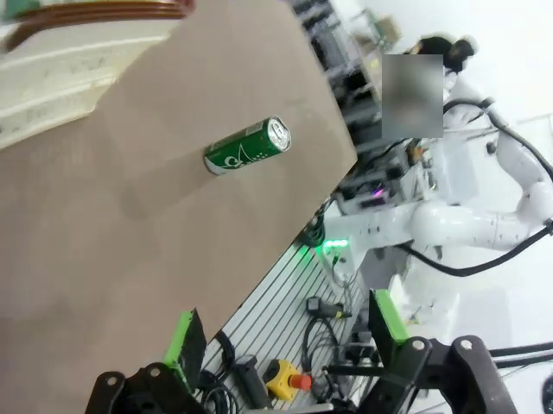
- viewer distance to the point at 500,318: 0.971 m.
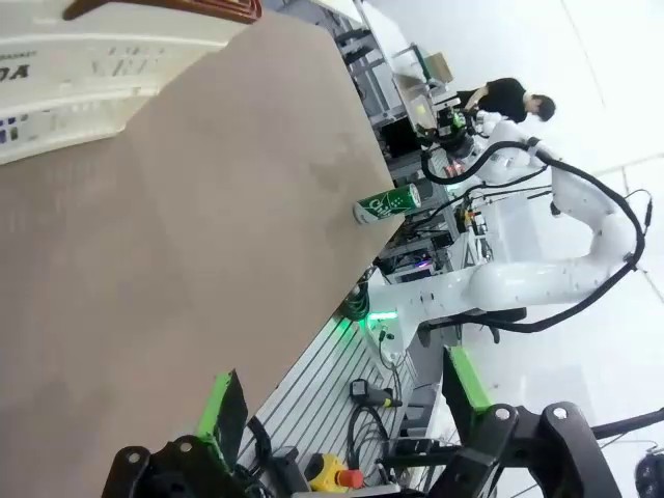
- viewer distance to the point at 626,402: 1.911 m.
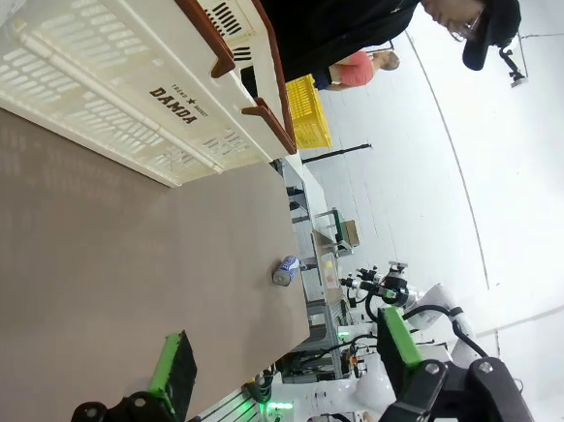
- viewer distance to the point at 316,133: 1.498 m.
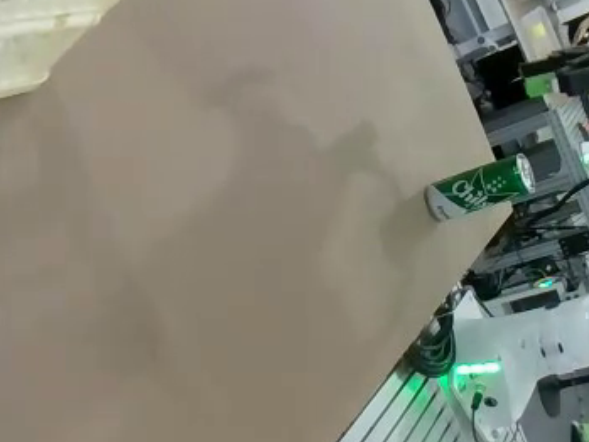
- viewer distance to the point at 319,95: 0.647 m.
